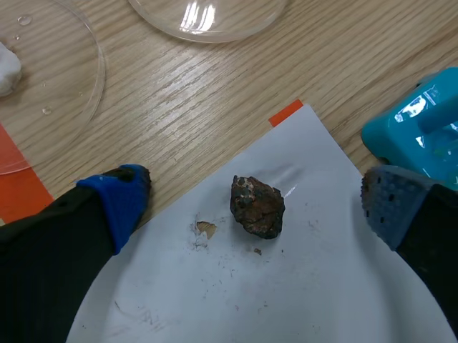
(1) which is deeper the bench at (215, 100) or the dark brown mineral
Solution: the bench
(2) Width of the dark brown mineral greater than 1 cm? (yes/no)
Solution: yes
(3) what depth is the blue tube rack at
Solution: 12.1 cm
